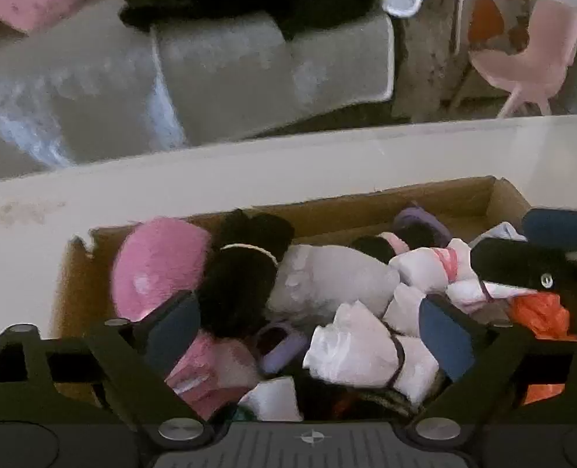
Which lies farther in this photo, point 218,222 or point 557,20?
point 557,20

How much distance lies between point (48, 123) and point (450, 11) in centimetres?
106.4

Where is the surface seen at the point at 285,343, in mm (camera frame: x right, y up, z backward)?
(-2, -52, -201)

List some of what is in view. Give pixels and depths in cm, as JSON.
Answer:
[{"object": "white table", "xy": [430, 155], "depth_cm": 41.4}, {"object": "grey sofa", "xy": [139, 62], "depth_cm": 90.5}, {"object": "cardboard box", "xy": [442, 197], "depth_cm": 31.5}, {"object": "small purple slipper", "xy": [277, 344], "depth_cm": 20.4}]

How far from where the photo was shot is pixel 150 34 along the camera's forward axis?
923 millimetres

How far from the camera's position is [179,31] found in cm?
91.9

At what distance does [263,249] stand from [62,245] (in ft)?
0.696

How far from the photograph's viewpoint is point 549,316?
0.644 ft

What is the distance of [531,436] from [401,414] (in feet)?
0.476

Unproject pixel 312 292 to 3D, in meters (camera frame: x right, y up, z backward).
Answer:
(0.013, -0.032, -0.234)

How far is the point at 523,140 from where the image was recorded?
0.435 meters

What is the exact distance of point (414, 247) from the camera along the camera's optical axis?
0.913 feet

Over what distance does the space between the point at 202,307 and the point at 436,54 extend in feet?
3.584

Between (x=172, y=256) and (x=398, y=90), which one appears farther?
(x=398, y=90)

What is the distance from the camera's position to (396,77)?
3.538ft

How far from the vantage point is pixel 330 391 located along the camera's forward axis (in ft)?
0.634

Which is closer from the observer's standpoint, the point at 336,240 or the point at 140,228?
the point at 140,228

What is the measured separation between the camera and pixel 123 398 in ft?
0.226
